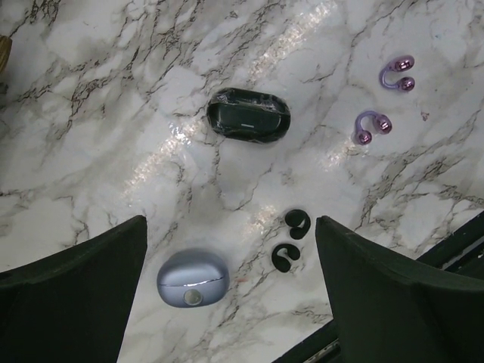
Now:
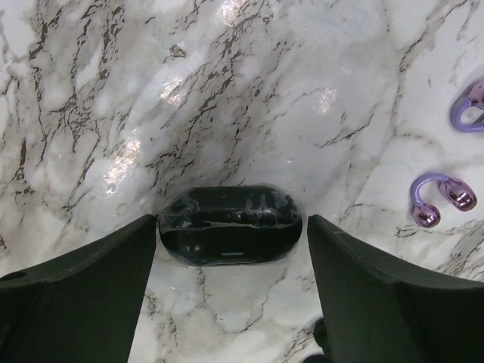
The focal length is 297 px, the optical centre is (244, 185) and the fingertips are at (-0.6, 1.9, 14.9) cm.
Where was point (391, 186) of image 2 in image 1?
[344, 116]
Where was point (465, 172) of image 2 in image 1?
[390, 116]
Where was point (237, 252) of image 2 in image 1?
[250, 125]
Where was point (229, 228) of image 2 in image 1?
[249, 107]
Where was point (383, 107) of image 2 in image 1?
[341, 65]
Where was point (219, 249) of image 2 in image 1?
[240, 121]
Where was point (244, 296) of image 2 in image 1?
[242, 180]
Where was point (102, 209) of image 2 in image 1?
[168, 98]
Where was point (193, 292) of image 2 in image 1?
[209, 169]
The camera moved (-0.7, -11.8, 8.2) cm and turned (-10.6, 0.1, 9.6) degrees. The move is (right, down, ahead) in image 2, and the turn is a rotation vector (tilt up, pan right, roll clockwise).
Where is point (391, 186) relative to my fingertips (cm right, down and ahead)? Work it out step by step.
Same point in image 1: (344, 116)
Lens distortion: small
Without the rotation = (344, 116) rotated by (10.6, -0.1, -9.6) degrees = (332, 38)
Parallax in y = 38 - 186 = -148 px
Pixels from centre = 38 - 185 = -147 px
Depth = (focal length * move down - pixels from centre * move ahead) / parallax = (297 * (-11.8) - (-147) * 8.2) / (-148) = (-3504.6 - (-1205.4)) / (-148) = -2299.2 / (-148) = 15.5 cm
Right of the camera = (x - centre x) * depth / focal length = (391 - 244) * 15.5 / 297 = 7.7 cm
Down from the camera = (y - centre y) * depth / focal length = (186 - 185) * 15.5 / 297 = 0.1 cm
From the fingertips = (right, down, depth) - fingertips = (7.7, 0.1, 15.5) - (-0.6, 1.9, 14.9) = (8.3, -1.8, 0.6) cm
If I closed now, would that point be between the fingertips? no
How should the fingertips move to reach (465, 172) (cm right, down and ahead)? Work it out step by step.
Same point in image 1: (390, 116)
Lens distortion: small
Without the rotation = (390, 116) rotated by (10.6, -0.1, -9.6) degrees = (380, 29)
Parallax in y = 29 - 172 = -143 px
Pixels from centre = 29 - 185 = -156 px
Depth = (focal length * move down - pixels from centre * move ahead) / parallax = (297 * (-11.8) - (-156) * 8.2) / (-143) = (-3504.6 - (-1279.2)) / (-143) = -2225.4 / (-143) = 15.6 cm
Right of the camera ≈ 11.8 cm
Down from the camera ≈ -0.6 cm
From the fingertips = (right, down, depth) - fingertips = (11.8, -0.6, 15.6) - (-0.6, 1.9, 14.9) = (12.4, -2.5, 0.7) cm
If I closed now, would that point be between the fingertips? no
